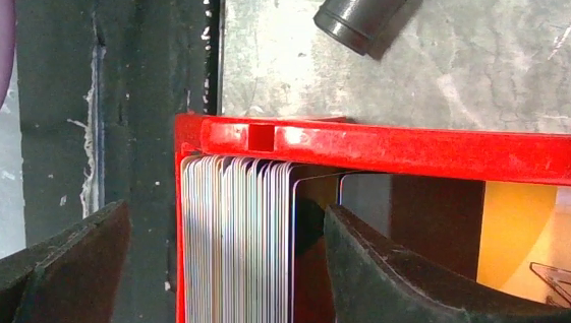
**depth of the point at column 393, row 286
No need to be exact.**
8 cm

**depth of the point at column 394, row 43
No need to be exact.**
17 cm

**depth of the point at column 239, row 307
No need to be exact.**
15 cm

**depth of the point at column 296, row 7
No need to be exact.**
18 cm

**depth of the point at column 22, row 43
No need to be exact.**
23 cm

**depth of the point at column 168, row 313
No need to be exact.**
23 cm

